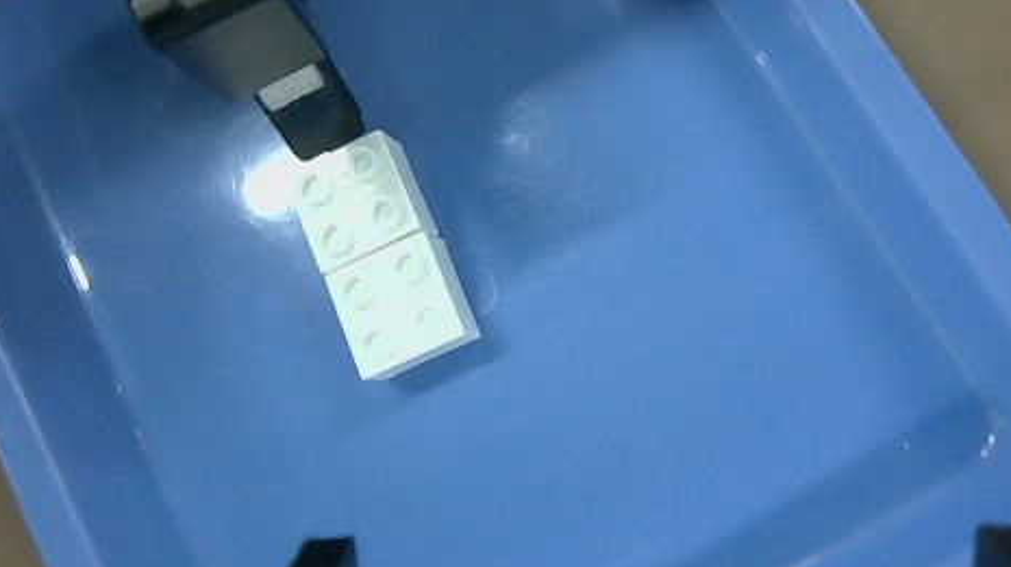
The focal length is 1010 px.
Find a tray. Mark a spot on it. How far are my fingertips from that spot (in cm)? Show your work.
Where the fingertips would meet: pixel (659, 552), depth ≈ 16.0 cm
Tray: pixel (777, 357), depth ≈ 28.6 cm
Ahead = object depth - fingertip depth = 28.6 - 16.0 = 12.6 cm
Right of the fingertips ≈ 4.3 cm
Down from the fingertips ≈ -1.0 cm
Total distance = √(ahead² + right² + down²) = √(12.6² + 4.3² + (-1.0)²) = 13.4 cm
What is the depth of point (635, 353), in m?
0.291
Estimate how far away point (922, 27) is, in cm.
29.8
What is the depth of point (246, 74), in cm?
22.9
